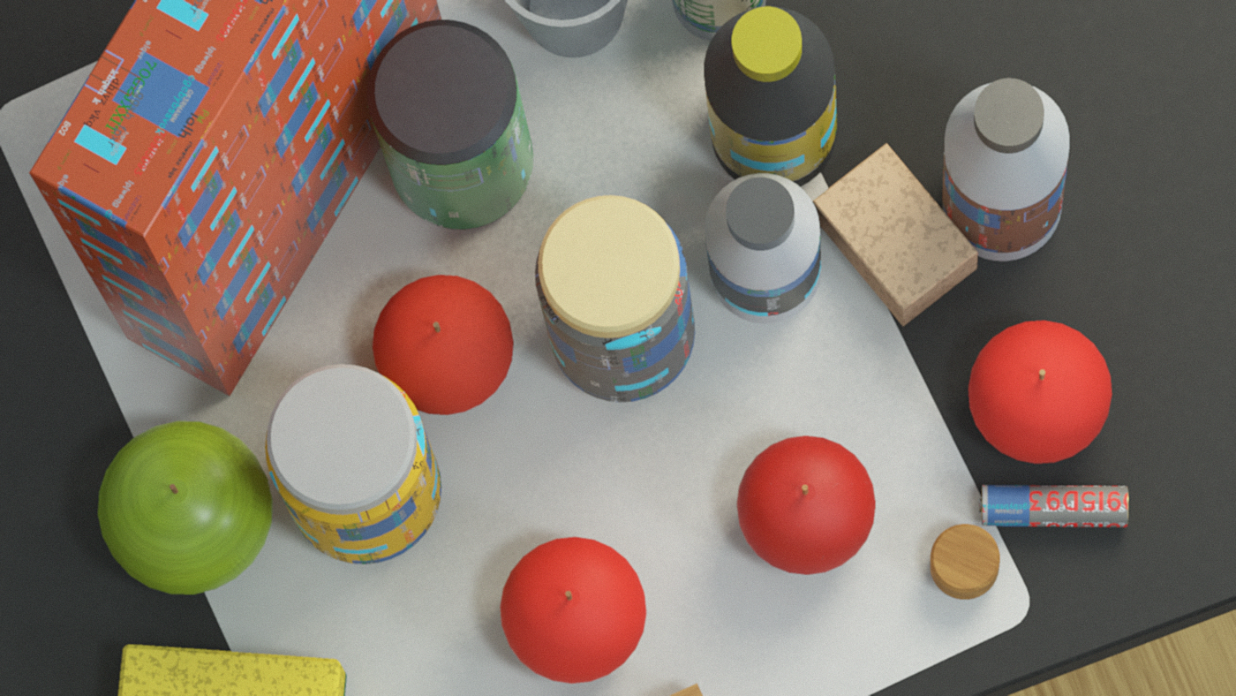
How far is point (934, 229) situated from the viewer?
244.9 centimetres

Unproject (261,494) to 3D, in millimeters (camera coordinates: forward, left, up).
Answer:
(2417, 158, -65)

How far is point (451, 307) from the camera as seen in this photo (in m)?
2.43

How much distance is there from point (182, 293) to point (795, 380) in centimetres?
31.6

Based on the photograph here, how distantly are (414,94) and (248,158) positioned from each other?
120 millimetres

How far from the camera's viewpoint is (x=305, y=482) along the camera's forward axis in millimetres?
2348

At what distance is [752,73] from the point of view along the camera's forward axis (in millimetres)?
2353

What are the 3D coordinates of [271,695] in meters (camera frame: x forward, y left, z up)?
(2.416, 0.153, -0.154)

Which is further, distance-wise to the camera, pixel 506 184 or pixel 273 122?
pixel 506 184

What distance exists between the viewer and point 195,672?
2.42m

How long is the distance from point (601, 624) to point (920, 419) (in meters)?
0.18

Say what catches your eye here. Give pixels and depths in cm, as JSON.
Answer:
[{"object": "cylinder", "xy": [965, 562], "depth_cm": 242.5}, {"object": "jar", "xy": [615, 298], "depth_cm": 234.3}]

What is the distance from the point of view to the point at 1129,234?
2.48 meters

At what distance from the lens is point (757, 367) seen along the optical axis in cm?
247.1

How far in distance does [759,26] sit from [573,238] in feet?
0.40

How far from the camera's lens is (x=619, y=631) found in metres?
2.40

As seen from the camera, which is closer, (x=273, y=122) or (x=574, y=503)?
(x=273, y=122)

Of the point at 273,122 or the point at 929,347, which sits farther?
the point at 929,347
